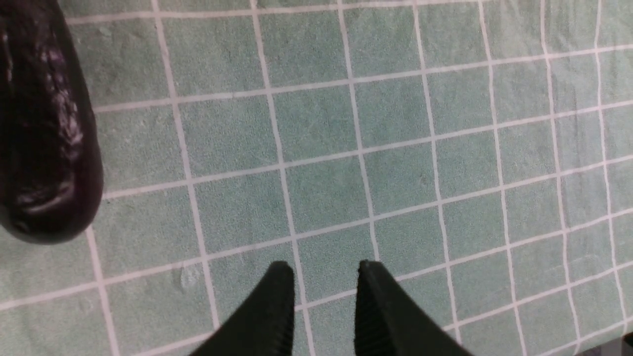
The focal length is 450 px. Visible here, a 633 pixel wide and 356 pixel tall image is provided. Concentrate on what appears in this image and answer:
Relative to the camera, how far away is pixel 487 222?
0.932ft

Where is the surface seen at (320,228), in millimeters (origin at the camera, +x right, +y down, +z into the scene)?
(1, 24, 243)

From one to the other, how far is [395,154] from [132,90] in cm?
14.2

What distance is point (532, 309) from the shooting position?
0.300 meters

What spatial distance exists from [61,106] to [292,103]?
106mm

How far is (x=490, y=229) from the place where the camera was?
0.936ft

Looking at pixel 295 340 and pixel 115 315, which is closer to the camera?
pixel 115 315

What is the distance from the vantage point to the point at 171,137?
21.4 centimetres

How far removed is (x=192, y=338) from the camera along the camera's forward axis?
0.221 meters

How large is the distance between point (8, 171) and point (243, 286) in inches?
4.52

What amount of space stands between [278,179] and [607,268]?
10.04 inches

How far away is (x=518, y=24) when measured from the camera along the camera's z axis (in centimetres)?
28.5

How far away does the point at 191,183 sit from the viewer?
0.218 m

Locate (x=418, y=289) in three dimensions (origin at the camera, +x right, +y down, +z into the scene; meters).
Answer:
(0.059, 0.064, 0.268)

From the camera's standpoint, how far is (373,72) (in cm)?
25.1

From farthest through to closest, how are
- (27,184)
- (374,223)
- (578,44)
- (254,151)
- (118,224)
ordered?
(578,44) → (374,223) → (254,151) → (118,224) → (27,184)

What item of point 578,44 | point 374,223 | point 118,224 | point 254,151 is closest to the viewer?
point 118,224

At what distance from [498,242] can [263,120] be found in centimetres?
17.0

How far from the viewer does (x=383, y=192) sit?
25.6cm

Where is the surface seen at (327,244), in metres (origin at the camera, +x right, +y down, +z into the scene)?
(0.005, 0.033, 0.245)

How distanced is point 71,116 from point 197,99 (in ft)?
0.195

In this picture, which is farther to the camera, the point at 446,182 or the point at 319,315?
the point at 446,182
